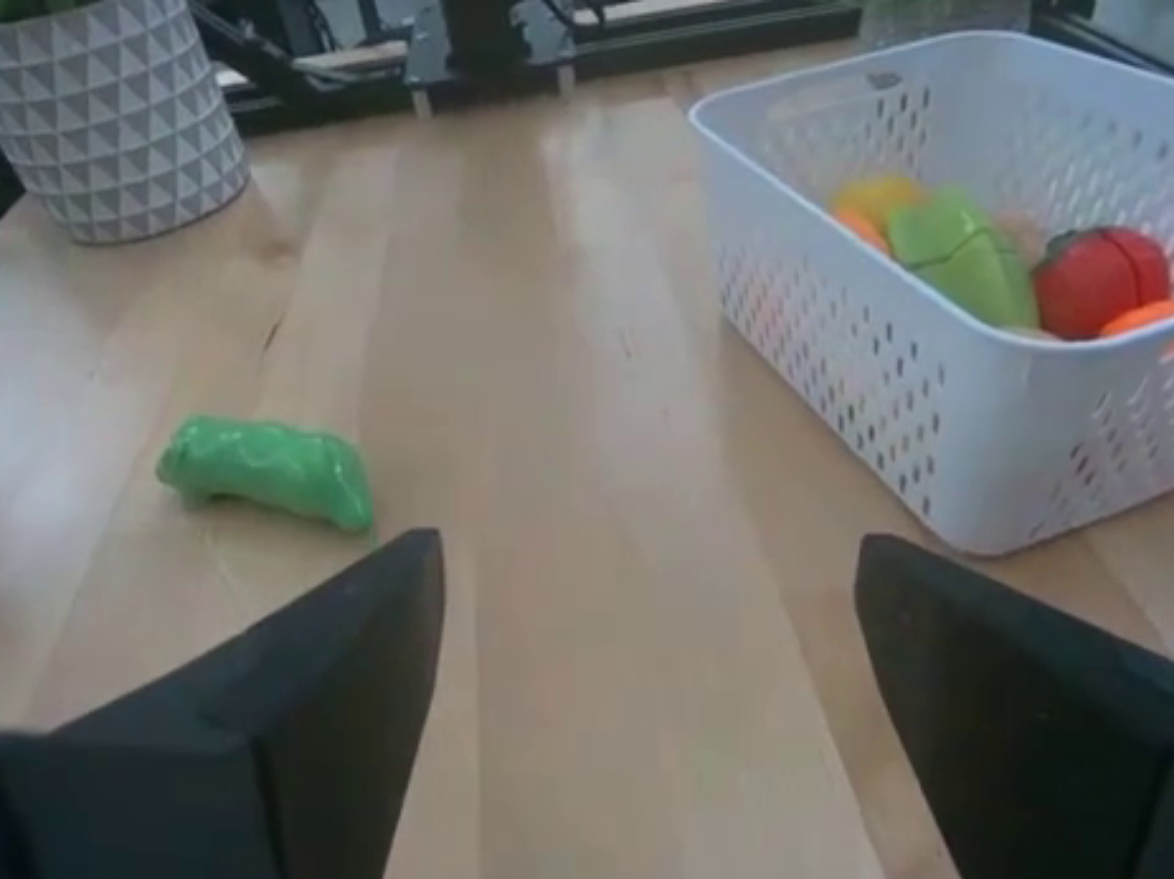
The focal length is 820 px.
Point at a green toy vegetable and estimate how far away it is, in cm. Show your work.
Pixel: (267, 464)
Opposite edges: (262, 503), (278, 423)
Apparent size = √((278 − 262)² + (503 − 423)²) = 82 px
True size ≈ 2.9 cm
Depth = focal length × true size ÷ apparent size = 820 × 2.9 ÷ 82 = 29.0 cm
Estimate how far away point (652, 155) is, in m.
0.50
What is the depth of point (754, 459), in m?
0.29
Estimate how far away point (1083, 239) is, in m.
0.29
